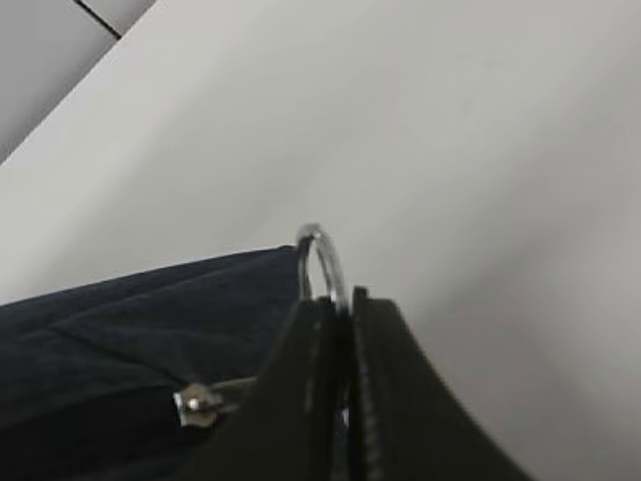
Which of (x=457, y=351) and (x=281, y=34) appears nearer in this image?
(x=457, y=351)

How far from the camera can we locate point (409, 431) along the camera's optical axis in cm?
8.2

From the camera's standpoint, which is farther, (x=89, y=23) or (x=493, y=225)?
(x=89, y=23)

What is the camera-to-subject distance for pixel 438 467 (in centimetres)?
7.6

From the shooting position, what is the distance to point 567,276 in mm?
294

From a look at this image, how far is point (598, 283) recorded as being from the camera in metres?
0.283

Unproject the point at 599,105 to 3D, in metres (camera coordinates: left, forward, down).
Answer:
(-0.120, 0.333, -0.058)

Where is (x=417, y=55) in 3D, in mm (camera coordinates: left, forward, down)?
(-55, 439, -104)

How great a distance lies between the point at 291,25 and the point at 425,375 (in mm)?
495

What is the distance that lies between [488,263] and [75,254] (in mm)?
340

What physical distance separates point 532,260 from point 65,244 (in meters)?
0.382

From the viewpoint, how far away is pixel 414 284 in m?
0.342

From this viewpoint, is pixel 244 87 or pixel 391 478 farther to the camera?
pixel 244 87

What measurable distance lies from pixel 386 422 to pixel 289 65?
0.462 meters

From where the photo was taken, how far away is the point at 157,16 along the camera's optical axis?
29.04 inches

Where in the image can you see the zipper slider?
(196, 401)

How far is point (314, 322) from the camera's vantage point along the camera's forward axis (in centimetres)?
10.7

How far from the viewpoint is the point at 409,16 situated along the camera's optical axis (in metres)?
0.467
